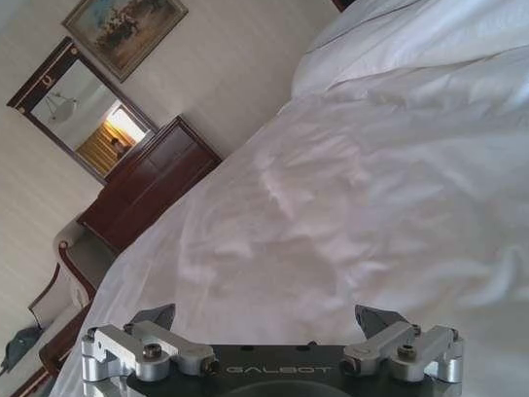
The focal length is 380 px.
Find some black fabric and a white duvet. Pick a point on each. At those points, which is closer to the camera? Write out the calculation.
Black fabric: at (25, 338), depth ≈ 343.1 cm
White duvet: at (400, 188), depth ≈ 44.0 cm
Comparison: 44.0 < 343.1
Closer: white duvet
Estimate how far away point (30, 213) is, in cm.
338.4
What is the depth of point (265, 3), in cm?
309.1
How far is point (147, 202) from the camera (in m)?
3.023
